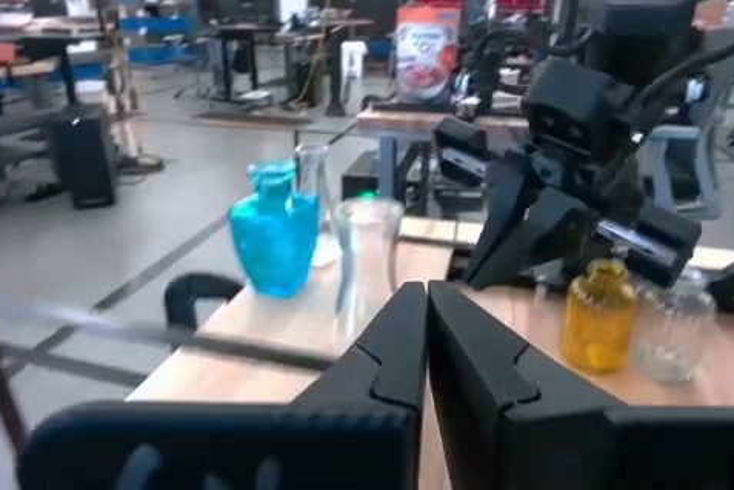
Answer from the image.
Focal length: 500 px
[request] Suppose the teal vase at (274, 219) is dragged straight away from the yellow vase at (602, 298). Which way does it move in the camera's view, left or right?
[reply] Left
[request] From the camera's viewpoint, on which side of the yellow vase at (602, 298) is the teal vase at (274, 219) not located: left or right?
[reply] Right
